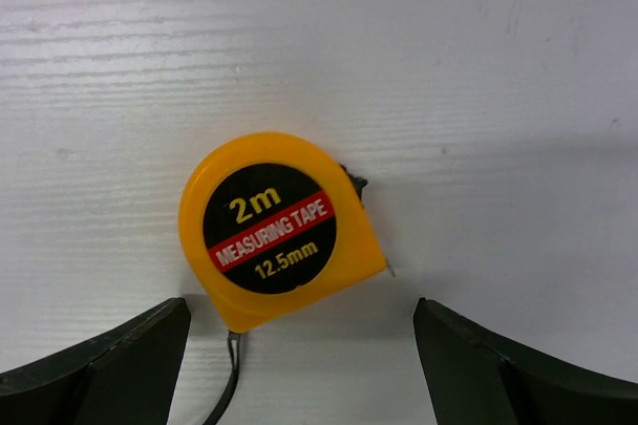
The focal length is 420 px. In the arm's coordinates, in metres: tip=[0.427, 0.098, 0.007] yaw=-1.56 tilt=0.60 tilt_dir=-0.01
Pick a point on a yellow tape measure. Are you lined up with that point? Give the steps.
Yellow tape measure: pixel (275, 230)
Where the gripper would land if lowered straight down: (298, 305)
Error right in the picture ≈ -0.006 m
Error up in the picture ≈ 0.032 m
Picture right, in the arm's axes = (cos(yaw), sin(yaw)) = (cos(-1.56), sin(-1.56)) = (0.011, -1.000)
Picture up, in the arm's axes = (-sin(yaw), cos(yaw)) = (1.000, 0.011)
Move = error right × picture right + error up × picture up = -0.006 × (0.011, -1.000) + 0.032 × (1.000, 0.011) = (0.032, 0.006) m
New position = tip + move = (0.427, 0.098) + (0.032, 0.006) = (0.459, 0.104) m
Length of the move = √(0.032² + 0.006²) = 0.033 m
Lined up (within 0.02 m)? 0.033 ≥ 0.02, so no
